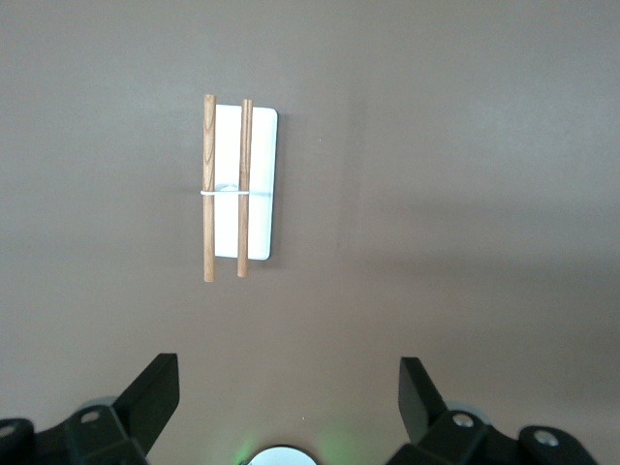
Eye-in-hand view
Less than 240 mm from the camera: is that where the point at <204, 91> is? Write 1 for yes and 0 for no.

0

For the point at <26, 372> and the point at <381, 196>, how much farther from the camera is the first?

93 mm

From this vantage point, how far off is the point at <457, 282>?

621 mm

What depth would a depth sensor at the camera report for the point at <321, 135>?

581 mm

